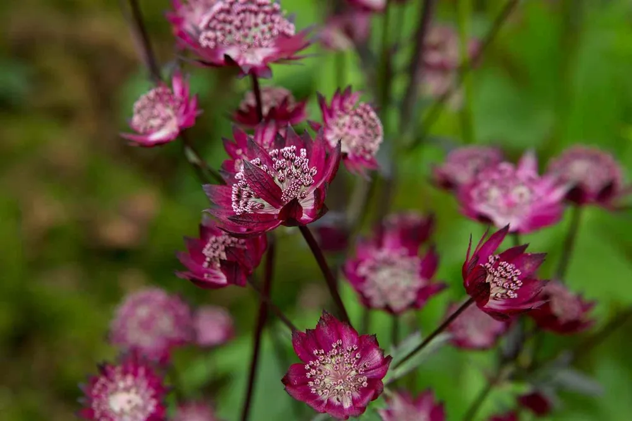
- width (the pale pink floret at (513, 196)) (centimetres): 2.9
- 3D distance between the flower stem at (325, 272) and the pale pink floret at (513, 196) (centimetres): 9.2
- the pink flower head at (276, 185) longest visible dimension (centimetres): 2.8
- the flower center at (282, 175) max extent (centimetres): 1.7
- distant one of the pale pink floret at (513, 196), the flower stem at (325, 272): pale pink floret
